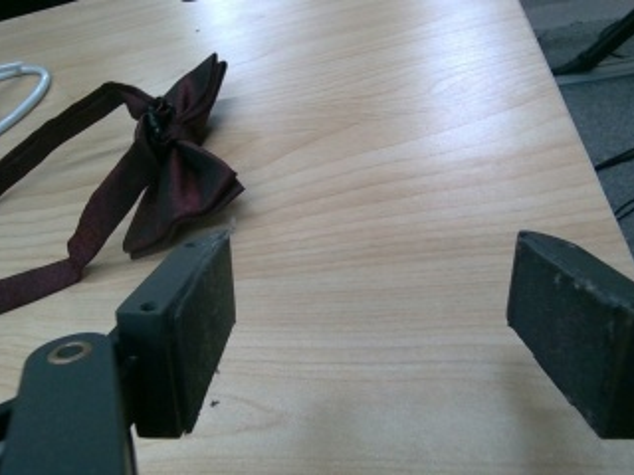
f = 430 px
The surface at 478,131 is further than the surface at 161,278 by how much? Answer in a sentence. Behind the surface at 161,278, at a greater camera distance, sits the surface at 478,131, by 92 mm.
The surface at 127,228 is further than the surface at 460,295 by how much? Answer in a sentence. Behind the surface at 460,295, at a greater camera distance, sits the surface at 127,228, by 52 mm.
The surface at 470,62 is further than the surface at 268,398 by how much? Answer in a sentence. Behind the surface at 268,398, at a greater camera distance, sits the surface at 470,62, by 78 mm.
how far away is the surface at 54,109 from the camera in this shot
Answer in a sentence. The camera is separated from the surface at 54,109 by 316 mm.
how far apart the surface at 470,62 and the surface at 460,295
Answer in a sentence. A string stretched from the surface at 470,62 to the surface at 460,295 would measure 132 mm.
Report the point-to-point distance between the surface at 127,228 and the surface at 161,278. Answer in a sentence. The estimated distance from the surface at 161,278 to the surface at 127,228 is 113 mm.
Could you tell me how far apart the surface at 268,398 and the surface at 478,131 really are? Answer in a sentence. Measured in 3D, the distance from the surface at 268,398 to the surface at 478,131 is 130 mm.
